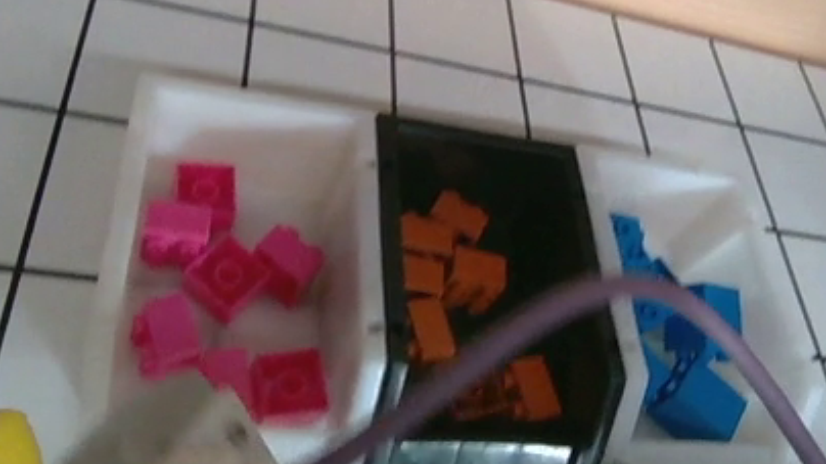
If this photo were printed on thin paper and viewed through the back against a light, would the studded blue lego at pixel [706, 411] appear to the left or right of the magenta brick at pixel [166, 336]?
left
Suppose a straight sweep across the picture passes the small orange plastic brick at pixel [465, 217] and then the magenta brick at pixel [166, 336]. Does it end on the right or left side?
left
If this image were shown on a transparent display and viewed from its front, is the pink brick at pixel [293, 262] to the right or left of the small orange plastic brick at pixel [465, 217]?
left
If this photo were rotated 90 degrees counterclockwise, would the pink brick at pixel [293, 262] be above or below the studded blue lego at pixel [706, 411]?
below
In pixel coordinates where y counts downward from the top row, which of the studded blue lego at pixel [706, 411] or the magenta brick at pixel [166, 336] has the smaller y value?
the magenta brick
